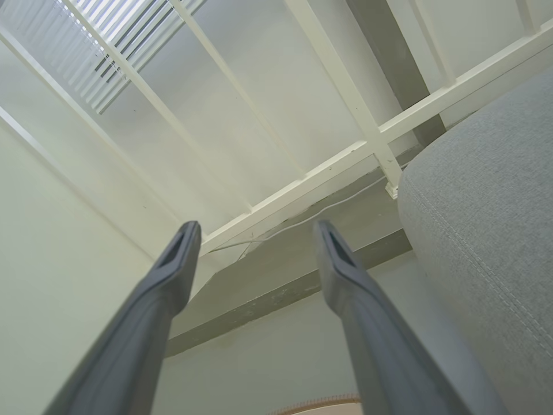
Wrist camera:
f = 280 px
1. So how far away from us is point 309,112 in this picture (inches)?
36.8 in
2. Point 262,353 from point 79,184, distance (inches)?
29.1 in
3. Which one is closer up, point 475,224 or point 79,184?
point 475,224
4. Which one's nearer, point 527,279 or point 16,317?
point 527,279
5. Point 262,353 — depth (inches)?
29.3 in
